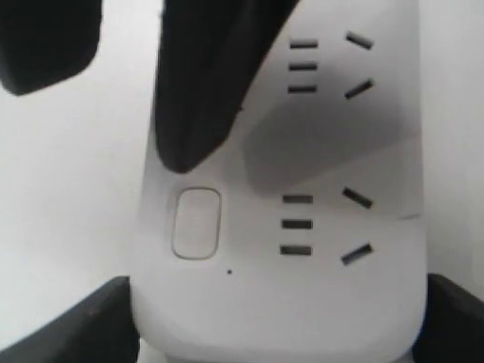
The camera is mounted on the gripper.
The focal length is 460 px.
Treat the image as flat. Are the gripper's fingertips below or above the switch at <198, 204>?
In the image, the gripper's fingertips are below the switch at <198, 204>.
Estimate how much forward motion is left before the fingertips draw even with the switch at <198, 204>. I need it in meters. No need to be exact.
Approx. 0.01 m.
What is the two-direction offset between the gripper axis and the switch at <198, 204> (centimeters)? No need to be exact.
It's 2 cm left and 3 cm up in the gripper's frame.
